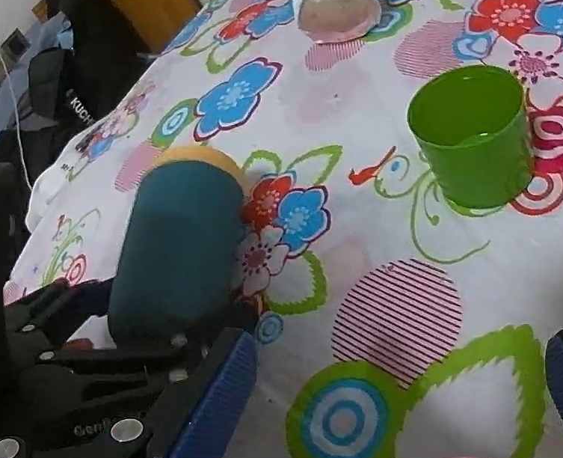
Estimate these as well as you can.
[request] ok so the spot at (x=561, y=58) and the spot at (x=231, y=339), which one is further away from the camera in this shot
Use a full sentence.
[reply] Seen from the camera, of the spot at (x=561, y=58) and the spot at (x=231, y=339) the further one is the spot at (x=561, y=58).
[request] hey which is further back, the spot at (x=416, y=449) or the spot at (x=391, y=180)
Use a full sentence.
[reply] Of the spot at (x=416, y=449) and the spot at (x=391, y=180), the one sitting further away is the spot at (x=391, y=180).
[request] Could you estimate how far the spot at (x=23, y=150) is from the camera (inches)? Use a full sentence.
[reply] The distance from the camera to the spot at (x=23, y=150) comes out to 41.9 inches.
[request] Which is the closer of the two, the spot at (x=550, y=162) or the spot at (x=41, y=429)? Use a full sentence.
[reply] Measured from the camera, the closer of the spot at (x=550, y=162) and the spot at (x=41, y=429) is the spot at (x=41, y=429).
